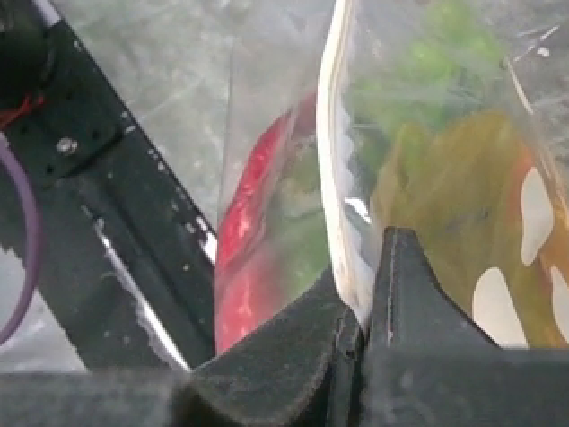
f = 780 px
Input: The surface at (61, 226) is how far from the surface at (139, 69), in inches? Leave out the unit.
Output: 5.0
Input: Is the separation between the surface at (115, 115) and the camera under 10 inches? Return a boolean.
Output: False
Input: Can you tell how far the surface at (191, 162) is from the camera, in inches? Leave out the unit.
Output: 22.5
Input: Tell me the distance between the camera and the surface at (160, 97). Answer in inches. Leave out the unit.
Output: 23.2
